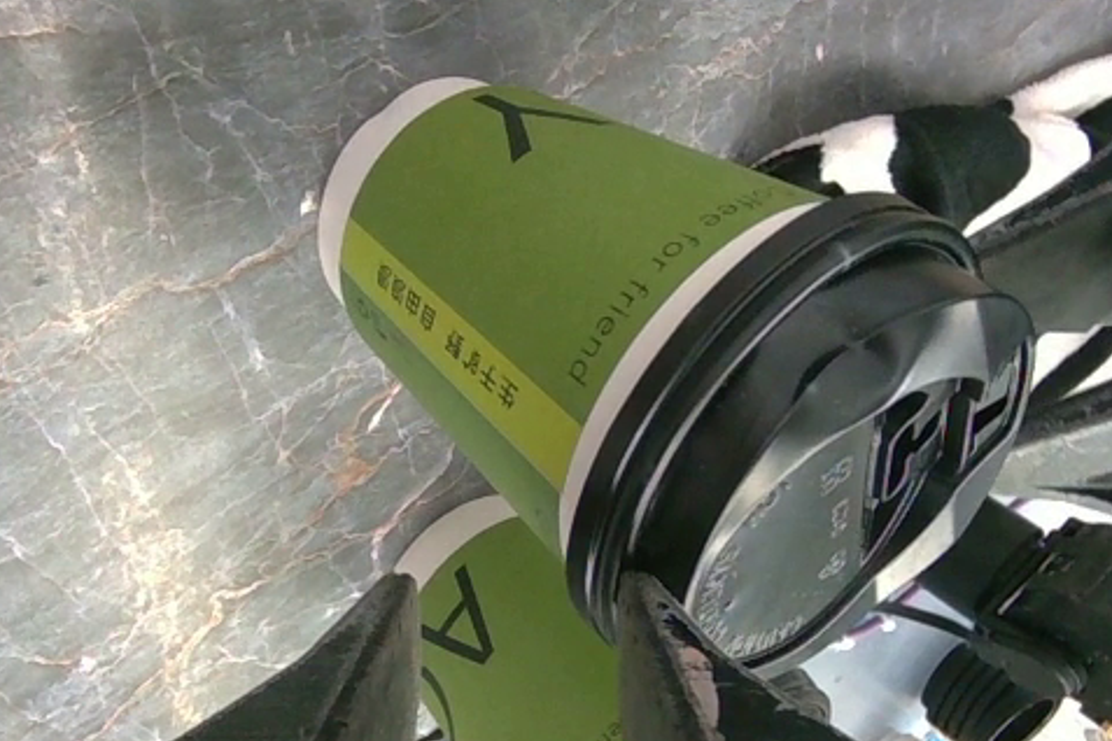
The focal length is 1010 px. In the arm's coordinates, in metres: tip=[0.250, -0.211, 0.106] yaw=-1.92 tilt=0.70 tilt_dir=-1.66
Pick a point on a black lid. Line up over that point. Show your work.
Black lid: pixel (803, 453)
Going straight down, the gripper lands at: (210, 311)
Offset right in the picture: about 0.030 m
Offset up in the picture: about 0.025 m (measured in the arm's xy plane; from this camera angle, the point appears below the landing spot)
Picture right, in the arm's axes = (cos(yaw), sin(yaw)) = (cos(-1.92), sin(-1.92)) = (-0.342, -0.940)
Picture up, in the arm's axes = (-sin(yaw), cos(yaw)) = (0.940, -0.342)
Move = offset right * picture right + offset up * picture up = 0.030 * (-0.342, -0.940) + 0.025 * (0.940, -0.342) = (0.013, -0.037) m
Goal = tip + move = (0.250, -0.211) + (0.013, -0.037) = (0.263, -0.248) m
Length of the move = sqrt(0.013^2 + (-0.037)^2) = 0.039 m
Lined up before the move (within 0.02 m)? 0.039 >= 0.02, so no
